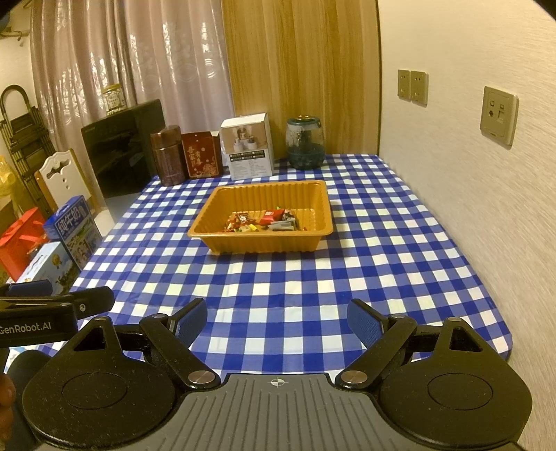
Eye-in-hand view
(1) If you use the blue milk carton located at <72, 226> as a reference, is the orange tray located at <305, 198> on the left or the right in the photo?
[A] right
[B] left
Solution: A
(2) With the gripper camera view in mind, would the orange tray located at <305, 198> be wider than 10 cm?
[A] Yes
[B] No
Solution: A
